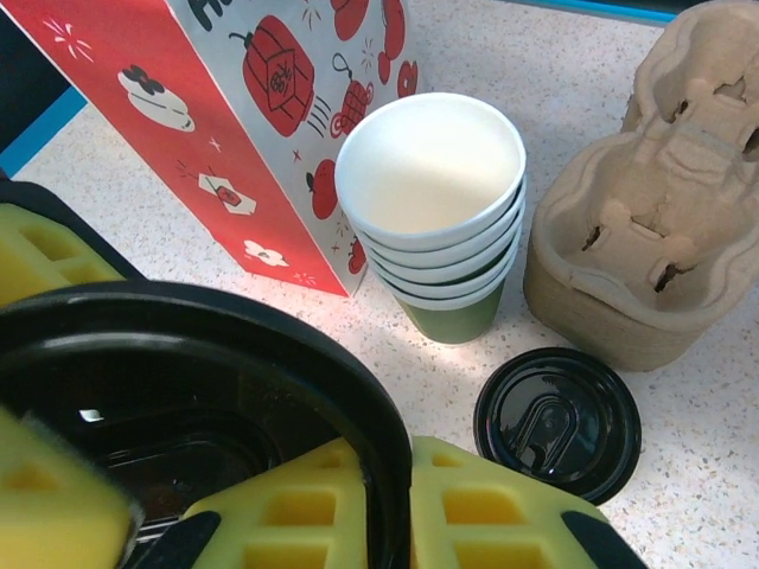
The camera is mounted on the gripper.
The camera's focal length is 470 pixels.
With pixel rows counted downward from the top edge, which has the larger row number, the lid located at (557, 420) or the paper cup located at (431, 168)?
the lid
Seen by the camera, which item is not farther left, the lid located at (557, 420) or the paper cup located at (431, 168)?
the lid
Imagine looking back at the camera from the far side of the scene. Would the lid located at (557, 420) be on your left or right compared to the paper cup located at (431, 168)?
left
